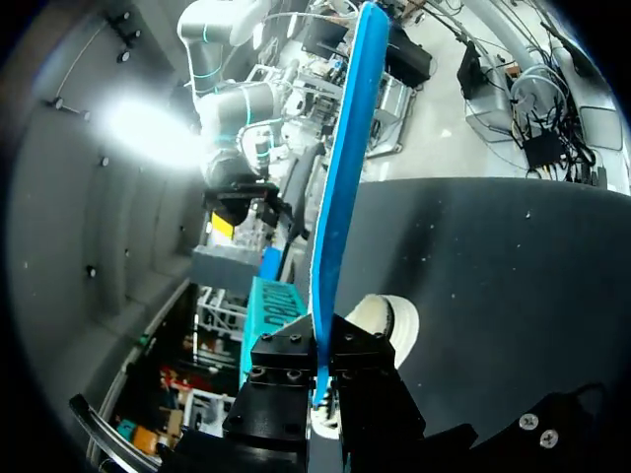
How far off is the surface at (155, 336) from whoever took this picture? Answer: Roughly 2.82 metres from the viewpoint.
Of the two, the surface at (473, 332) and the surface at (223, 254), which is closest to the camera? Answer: The surface at (473, 332), it seems.
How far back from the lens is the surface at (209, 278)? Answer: About 1.79 metres from the camera.
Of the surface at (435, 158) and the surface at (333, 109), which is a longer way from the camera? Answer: The surface at (333, 109) sits farther back.
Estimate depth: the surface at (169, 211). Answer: Around 3.67 metres.
